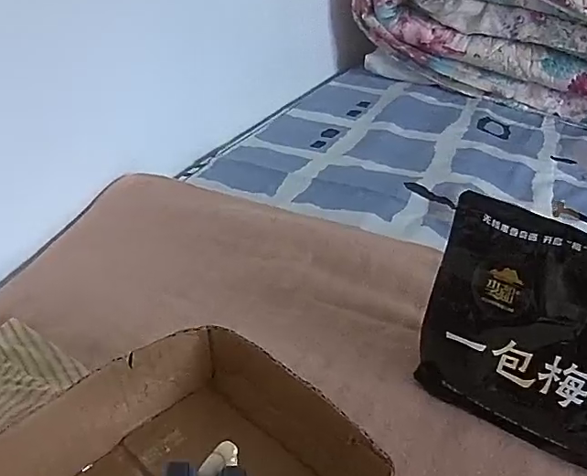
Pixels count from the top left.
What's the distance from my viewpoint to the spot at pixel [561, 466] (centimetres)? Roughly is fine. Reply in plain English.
The distance from the camera to the spot at pixel [561, 466] is 35 centimetres.
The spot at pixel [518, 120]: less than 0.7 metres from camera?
No.
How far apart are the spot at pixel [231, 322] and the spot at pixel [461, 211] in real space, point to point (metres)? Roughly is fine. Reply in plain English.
As the crow flies, the spot at pixel [231, 322] to the spot at pixel [461, 211] is 0.21 metres.
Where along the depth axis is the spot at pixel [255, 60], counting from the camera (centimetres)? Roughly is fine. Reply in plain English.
The estimated depth of the spot at pixel [255, 60] from the camera is 87 centimetres.
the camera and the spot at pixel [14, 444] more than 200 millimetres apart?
Yes.
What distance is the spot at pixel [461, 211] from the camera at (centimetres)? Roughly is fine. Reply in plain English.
The spot at pixel [461, 211] is at a depth of 37 centimetres.
